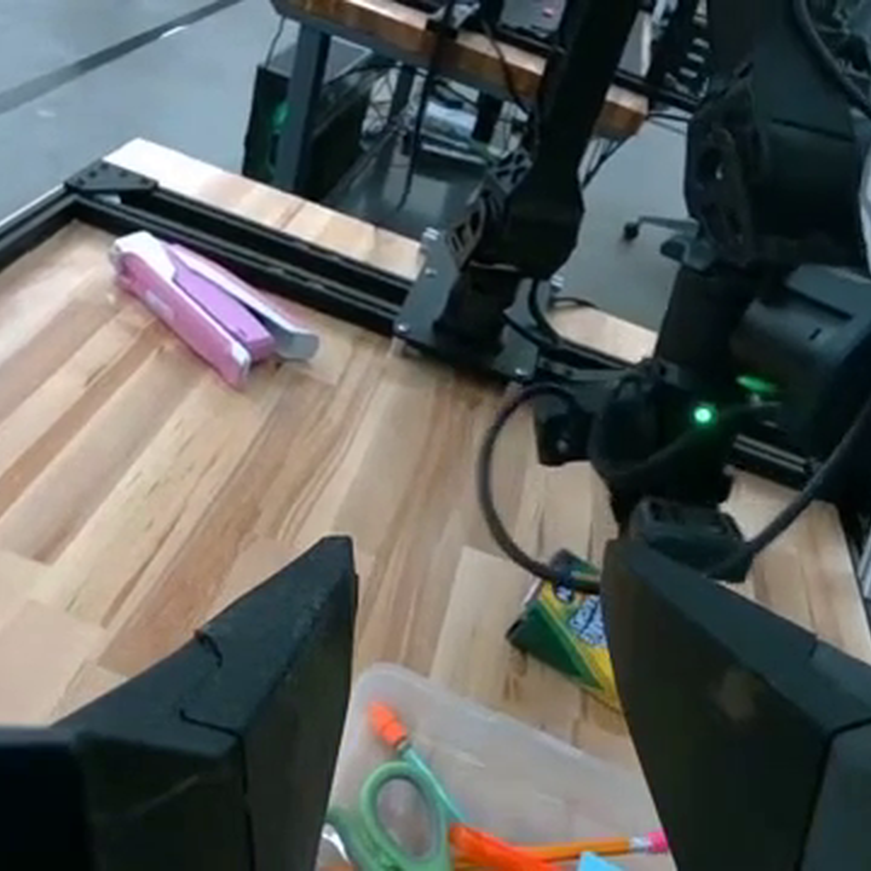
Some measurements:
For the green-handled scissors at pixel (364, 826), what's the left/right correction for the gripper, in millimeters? About 39 mm to the left.
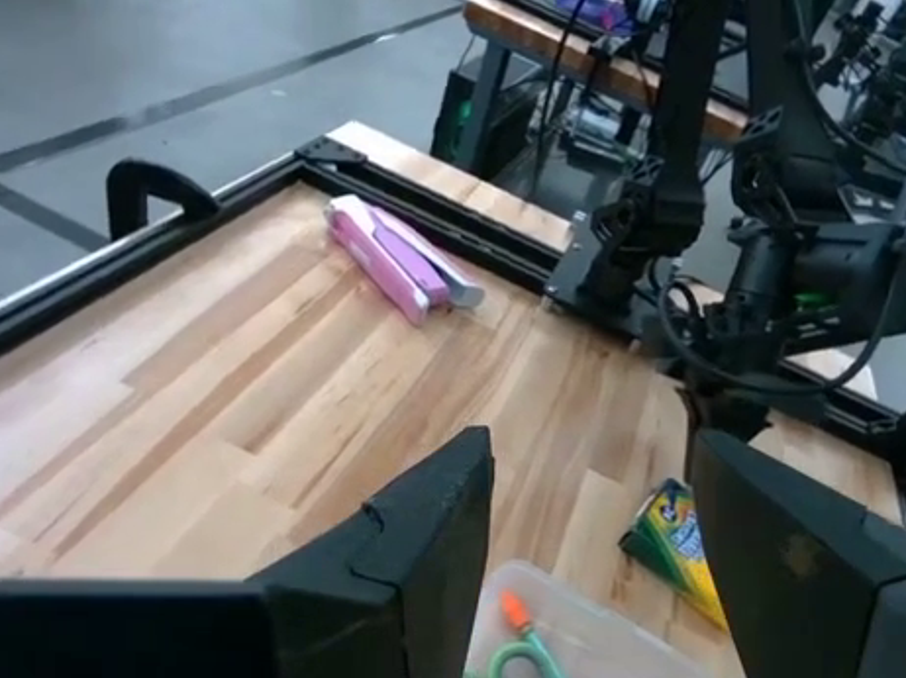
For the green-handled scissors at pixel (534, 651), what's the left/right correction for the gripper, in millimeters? About 18 mm to the left.
